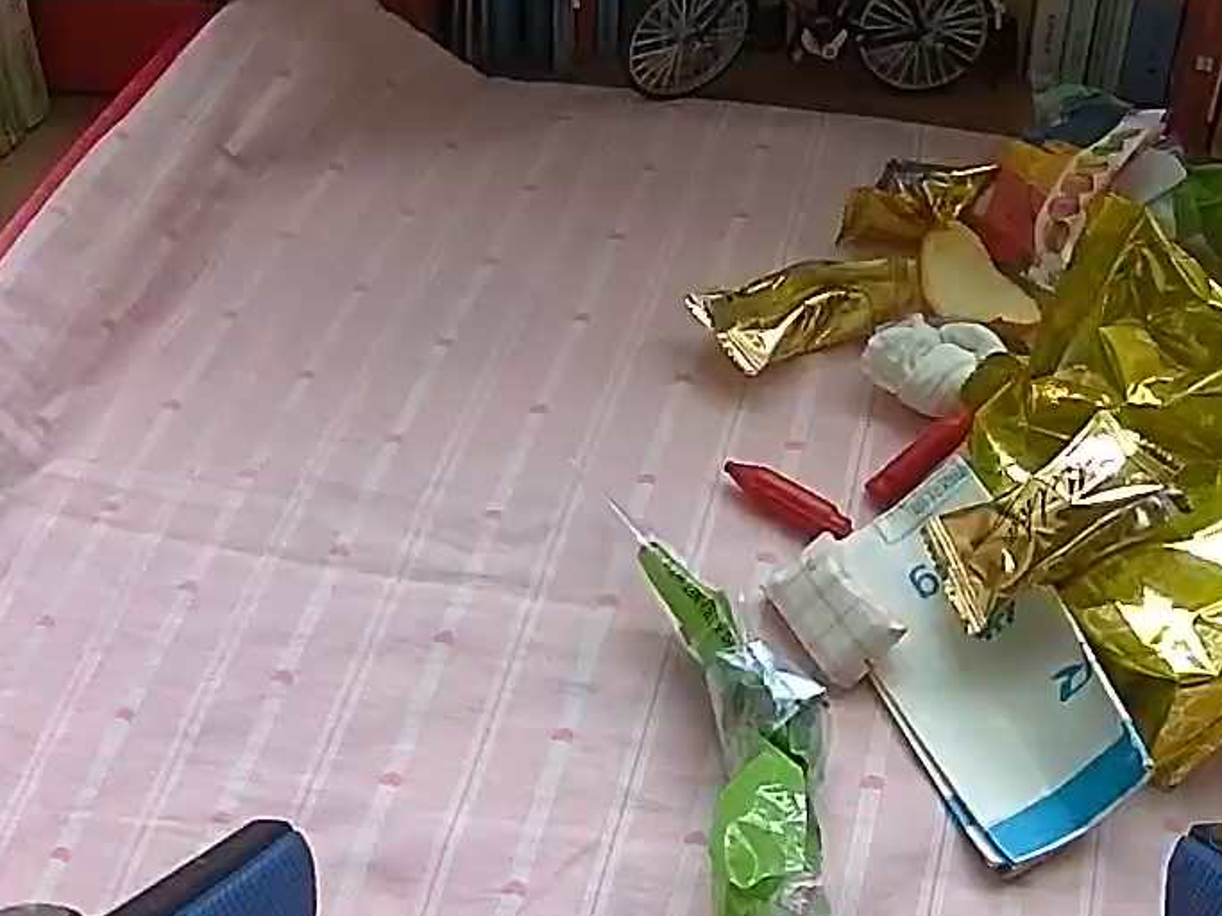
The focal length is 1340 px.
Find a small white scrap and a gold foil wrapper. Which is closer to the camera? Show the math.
Small white scrap: pixel (832, 614), depth ≈ 38.9 cm
Gold foil wrapper: pixel (813, 306), depth ≈ 46.5 cm
Comparison: 38.9 < 46.5
Closer to the camera: small white scrap
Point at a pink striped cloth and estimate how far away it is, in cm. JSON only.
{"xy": [237, 517], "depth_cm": 42.1}
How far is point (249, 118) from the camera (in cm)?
52.3
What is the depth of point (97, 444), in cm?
43.8
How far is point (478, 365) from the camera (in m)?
0.47
